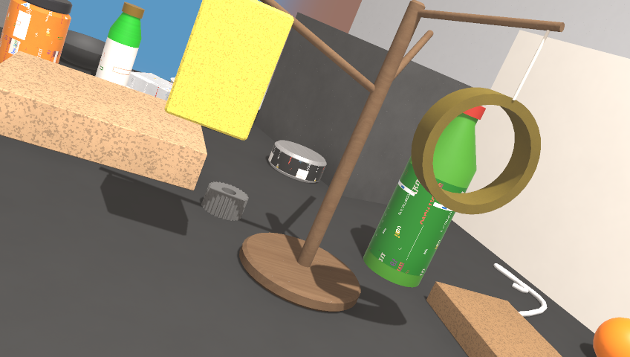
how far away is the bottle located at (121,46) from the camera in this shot The bottle located at (121,46) sits about 83.1 cm away.
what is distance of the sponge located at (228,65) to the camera Roughly 42.9 cm.
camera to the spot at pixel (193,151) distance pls Its depth is about 61.8 cm.
